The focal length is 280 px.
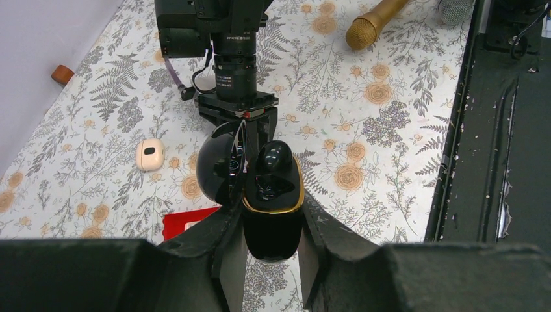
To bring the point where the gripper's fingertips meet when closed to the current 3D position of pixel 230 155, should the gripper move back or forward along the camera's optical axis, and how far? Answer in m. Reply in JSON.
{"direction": "back", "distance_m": 0.048}

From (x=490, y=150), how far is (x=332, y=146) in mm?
215

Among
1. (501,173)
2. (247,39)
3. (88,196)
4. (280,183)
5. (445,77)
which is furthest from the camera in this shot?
(88,196)

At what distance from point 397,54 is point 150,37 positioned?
1.582 ft

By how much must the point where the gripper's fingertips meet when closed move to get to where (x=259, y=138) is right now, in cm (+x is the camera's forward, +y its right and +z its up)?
(25.2, -2.3, 4.8)

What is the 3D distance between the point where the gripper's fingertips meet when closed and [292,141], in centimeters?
29.1

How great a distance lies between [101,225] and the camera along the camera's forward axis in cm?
44.0

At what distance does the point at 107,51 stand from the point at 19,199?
0.327 m

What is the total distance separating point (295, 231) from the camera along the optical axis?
0.369 feet

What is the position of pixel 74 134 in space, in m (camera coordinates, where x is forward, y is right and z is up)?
(0.516, -0.378, 0.045)

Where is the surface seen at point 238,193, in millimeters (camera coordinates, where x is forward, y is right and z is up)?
(110, -15, -13)

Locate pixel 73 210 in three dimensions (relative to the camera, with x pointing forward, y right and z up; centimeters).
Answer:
(45.8, -33.7, -8.6)

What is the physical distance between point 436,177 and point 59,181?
24.01 inches

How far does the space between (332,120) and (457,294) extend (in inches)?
16.50

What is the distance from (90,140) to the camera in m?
0.505

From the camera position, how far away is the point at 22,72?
51.4cm

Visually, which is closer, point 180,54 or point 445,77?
point 180,54

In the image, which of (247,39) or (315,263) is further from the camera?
(247,39)

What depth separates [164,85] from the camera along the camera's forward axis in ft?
1.706

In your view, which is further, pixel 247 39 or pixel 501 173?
pixel 501 173

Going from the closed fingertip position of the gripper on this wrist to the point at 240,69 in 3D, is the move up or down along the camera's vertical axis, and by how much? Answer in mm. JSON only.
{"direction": "up", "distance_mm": 132}

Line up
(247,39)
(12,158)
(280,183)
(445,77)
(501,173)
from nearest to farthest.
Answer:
(280,183) < (247,39) < (501,173) < (445,77) < (12,158)

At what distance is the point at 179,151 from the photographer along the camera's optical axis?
46.4 cm

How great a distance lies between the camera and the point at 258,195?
110 millimetres

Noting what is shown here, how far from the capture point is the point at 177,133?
0.477 meters

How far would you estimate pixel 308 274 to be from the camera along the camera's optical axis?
94mm

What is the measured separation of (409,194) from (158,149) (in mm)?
382
